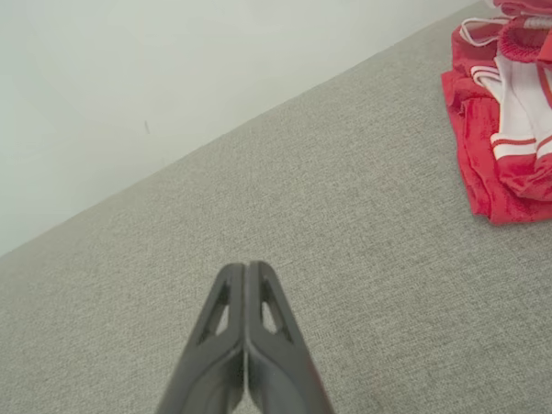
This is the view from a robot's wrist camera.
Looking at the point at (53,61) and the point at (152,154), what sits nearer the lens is the point at (53,61).
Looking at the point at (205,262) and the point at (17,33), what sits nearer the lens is the point at (205,262).
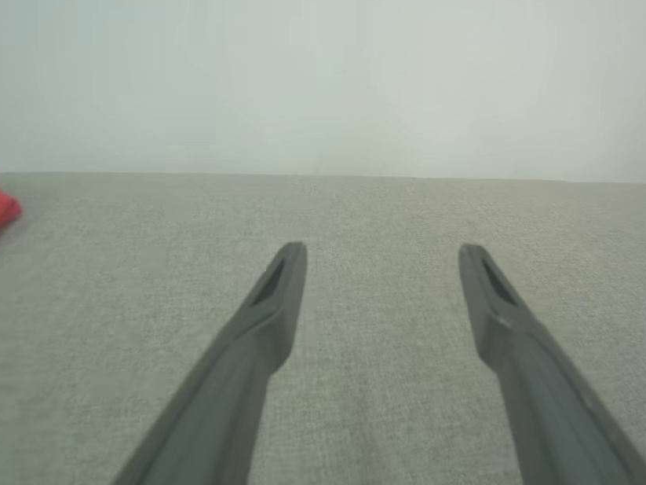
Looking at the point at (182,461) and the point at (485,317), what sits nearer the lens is the point at (182,461).
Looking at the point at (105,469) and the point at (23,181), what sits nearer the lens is the point at (105,469).
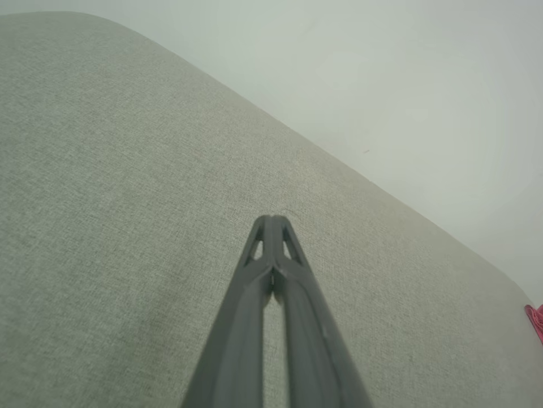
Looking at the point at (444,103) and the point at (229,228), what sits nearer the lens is the point at (229,228).
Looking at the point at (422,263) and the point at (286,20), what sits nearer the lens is the point at (422,263).
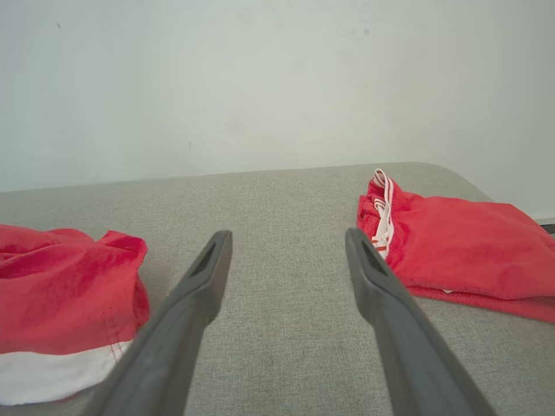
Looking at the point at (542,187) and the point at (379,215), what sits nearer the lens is the point at (379,215).
